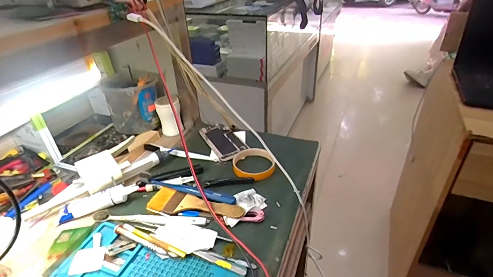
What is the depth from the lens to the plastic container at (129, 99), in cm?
68.9
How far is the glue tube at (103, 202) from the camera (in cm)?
50.1
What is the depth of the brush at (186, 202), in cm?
48.7
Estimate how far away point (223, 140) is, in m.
0.661
